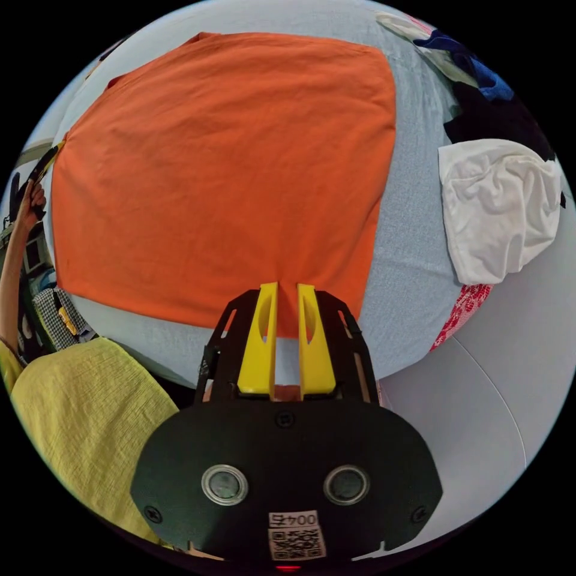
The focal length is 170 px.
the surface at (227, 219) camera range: 0.181 m.
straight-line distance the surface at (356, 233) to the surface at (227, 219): 0.154 m.
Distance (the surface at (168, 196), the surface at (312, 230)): 0.192 m.
